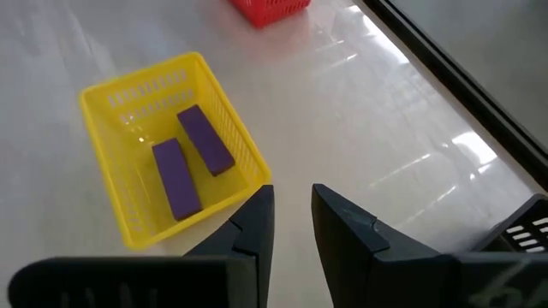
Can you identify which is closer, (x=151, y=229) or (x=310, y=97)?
(x=151, y=229)

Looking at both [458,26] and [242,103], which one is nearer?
[242,103]

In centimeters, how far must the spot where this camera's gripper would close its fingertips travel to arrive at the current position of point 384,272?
5.5

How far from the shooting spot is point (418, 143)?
31.6cm

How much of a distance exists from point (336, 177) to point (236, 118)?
12.1 centimetres

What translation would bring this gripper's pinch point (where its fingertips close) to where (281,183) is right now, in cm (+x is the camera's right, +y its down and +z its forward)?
(-0.1, 1.2, 16.6)

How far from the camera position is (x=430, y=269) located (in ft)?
0.138

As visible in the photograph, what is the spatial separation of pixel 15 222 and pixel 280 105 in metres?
0.270

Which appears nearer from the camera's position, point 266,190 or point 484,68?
point 266,190

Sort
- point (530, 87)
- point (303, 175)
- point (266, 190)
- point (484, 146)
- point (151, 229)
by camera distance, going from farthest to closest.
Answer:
point (530, 87)
point (484, 146)
point (303, 175)
point (151, 229)
point (266, 190)

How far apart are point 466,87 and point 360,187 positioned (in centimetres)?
18.6

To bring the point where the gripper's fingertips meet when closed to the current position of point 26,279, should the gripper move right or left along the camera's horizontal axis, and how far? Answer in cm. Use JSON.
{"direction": "left", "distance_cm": 4.2}

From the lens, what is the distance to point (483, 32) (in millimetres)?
1673

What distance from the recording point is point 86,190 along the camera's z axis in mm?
258

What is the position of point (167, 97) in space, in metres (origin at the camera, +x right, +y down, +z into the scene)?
(-0.105, -0.056, 0.280)

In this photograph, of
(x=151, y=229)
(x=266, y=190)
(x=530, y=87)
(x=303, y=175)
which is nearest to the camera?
(x=266, y=190)

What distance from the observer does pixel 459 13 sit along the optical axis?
174.3cm

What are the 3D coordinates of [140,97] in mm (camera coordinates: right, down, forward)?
(-126, -53, 266)

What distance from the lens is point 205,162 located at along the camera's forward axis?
10.16 inches

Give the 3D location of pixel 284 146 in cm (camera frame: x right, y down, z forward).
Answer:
(1.3, -0.6, 29.2)

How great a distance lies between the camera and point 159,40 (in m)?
0.346

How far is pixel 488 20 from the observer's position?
172.7 centimetres

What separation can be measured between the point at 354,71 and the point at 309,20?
99 millimetres

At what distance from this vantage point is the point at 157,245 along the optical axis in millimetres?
241

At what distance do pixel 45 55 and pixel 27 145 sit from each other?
0.122m

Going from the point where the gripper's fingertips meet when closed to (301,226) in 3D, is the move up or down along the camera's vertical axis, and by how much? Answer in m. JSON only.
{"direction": "down", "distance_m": 0.050}

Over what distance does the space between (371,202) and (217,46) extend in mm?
256
